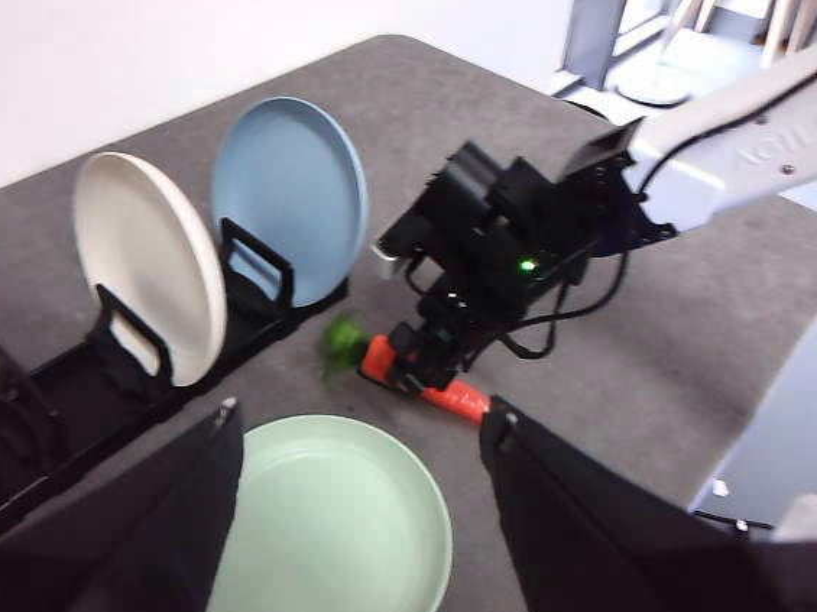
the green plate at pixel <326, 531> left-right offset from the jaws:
30 mm to the left
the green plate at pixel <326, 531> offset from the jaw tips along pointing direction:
292 mm
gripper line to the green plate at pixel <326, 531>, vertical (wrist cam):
280 mm down
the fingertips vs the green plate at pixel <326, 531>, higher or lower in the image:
higher
